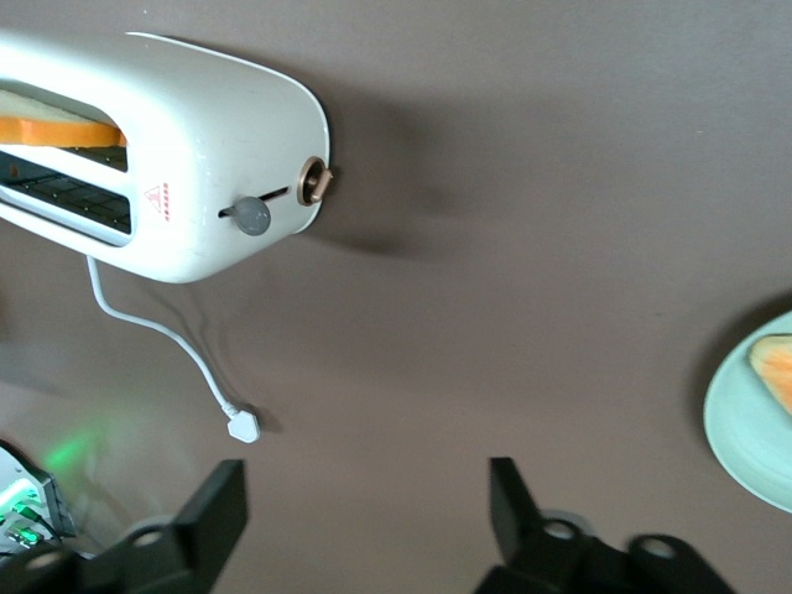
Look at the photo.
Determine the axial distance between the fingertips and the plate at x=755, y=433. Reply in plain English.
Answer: I'd say 208 millimetres.
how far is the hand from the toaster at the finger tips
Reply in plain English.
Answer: 211 millimetres, roughly.
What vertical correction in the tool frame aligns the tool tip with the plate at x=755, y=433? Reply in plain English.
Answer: You'd move 80 millimetres down.
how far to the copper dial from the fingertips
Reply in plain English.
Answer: Roughly 267 millimetres.
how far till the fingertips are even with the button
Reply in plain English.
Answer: The button is 142 millimetres ahead.
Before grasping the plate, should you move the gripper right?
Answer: Yes
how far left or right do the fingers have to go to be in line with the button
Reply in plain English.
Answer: Close to 80 millimetres to the left.
